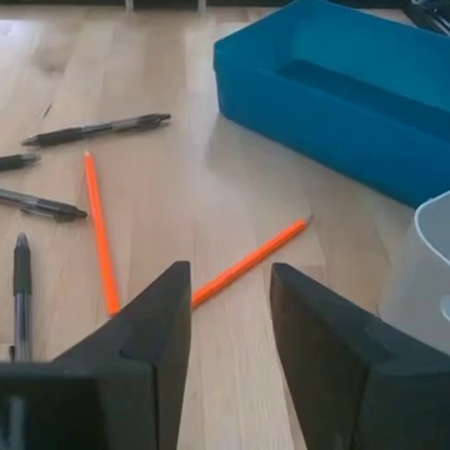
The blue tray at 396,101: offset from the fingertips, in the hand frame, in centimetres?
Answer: right by 21.3 cm; up by 2.6 cm; forward by 36.2 cm
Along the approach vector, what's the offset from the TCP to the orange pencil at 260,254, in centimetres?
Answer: approximately 17.1 cm
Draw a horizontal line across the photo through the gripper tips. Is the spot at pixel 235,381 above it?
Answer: no
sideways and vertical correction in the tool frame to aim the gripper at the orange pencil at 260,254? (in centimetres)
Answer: right by 3.9 cm; down by 6.8 cm
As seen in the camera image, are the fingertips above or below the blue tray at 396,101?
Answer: below
